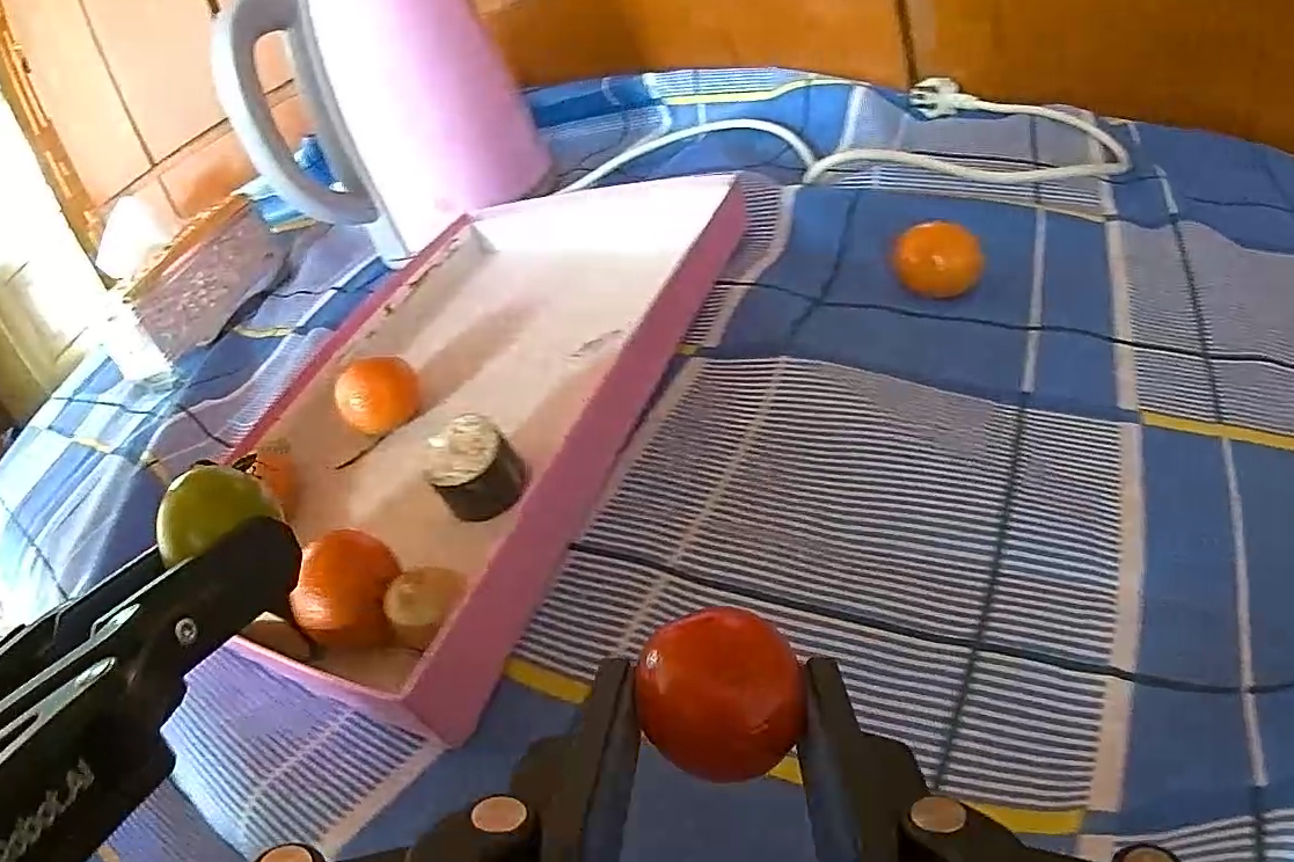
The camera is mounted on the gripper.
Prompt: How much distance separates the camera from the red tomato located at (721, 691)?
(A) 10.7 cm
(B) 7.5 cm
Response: A

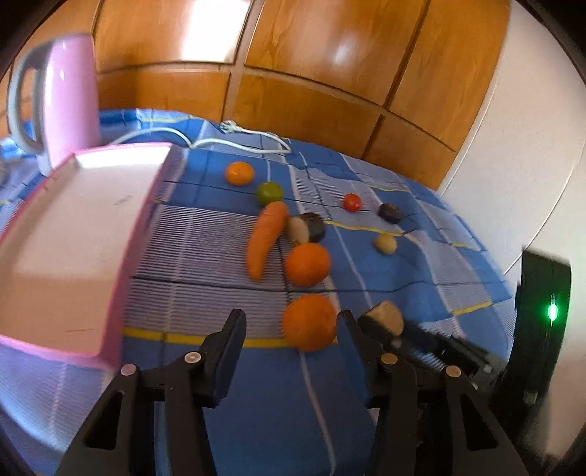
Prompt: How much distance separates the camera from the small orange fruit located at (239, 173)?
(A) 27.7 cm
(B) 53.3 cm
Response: A

